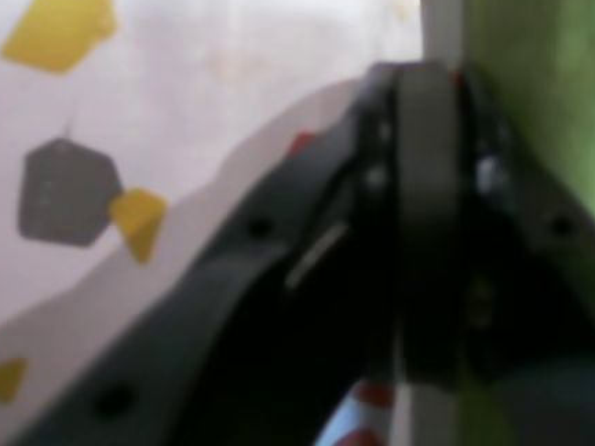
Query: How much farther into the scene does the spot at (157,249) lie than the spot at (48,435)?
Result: Looks like 0.043 metres.
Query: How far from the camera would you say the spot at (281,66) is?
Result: Roughly 0.108 metres from the viewpoint.
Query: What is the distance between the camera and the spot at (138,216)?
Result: It's about 0.108 metres away.
